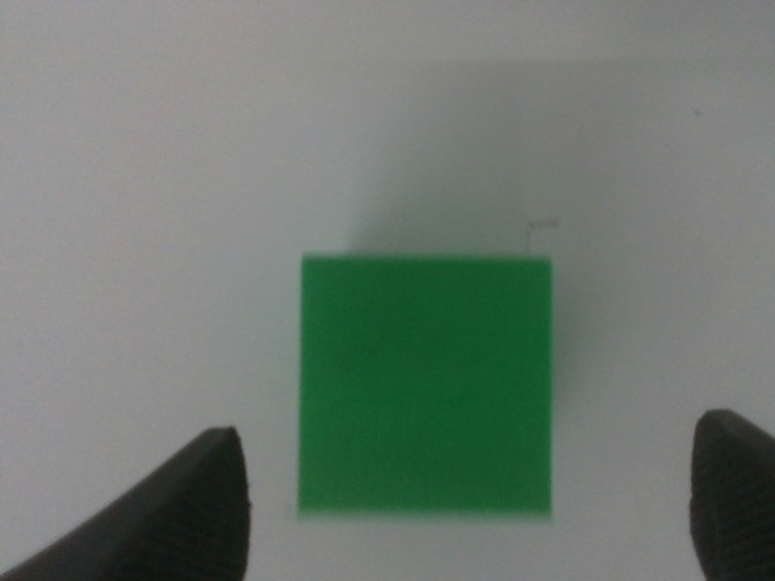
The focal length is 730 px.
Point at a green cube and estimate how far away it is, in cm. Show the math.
Position in the image: (425, 426)
Edge pixels: (424, 259), (424, 510)
Span in pixels = 510 - 259 = 251 px
Actual span ≈ 4.9 cm
Distance = focal length × actual span / span in pixels = 730 × 4.9 / 251 = 14.3 cm
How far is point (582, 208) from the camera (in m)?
0.193
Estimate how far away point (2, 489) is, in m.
0.190
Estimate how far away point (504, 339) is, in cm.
14.4
